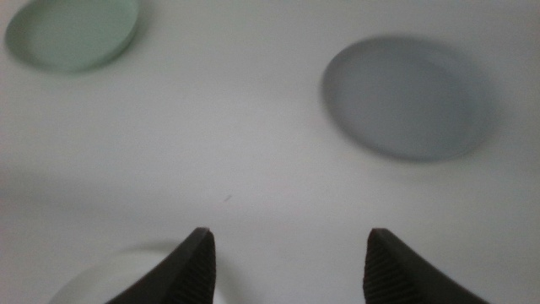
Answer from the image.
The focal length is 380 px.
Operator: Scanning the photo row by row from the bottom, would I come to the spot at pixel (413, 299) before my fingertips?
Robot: Yes.
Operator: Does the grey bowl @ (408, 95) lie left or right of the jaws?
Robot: right
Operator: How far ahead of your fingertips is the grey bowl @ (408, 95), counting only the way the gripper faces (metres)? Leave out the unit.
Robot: 0.335
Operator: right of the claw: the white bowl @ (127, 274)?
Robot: No.
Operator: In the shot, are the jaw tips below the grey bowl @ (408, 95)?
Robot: Yes.
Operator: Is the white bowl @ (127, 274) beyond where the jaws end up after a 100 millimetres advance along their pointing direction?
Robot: Yes.
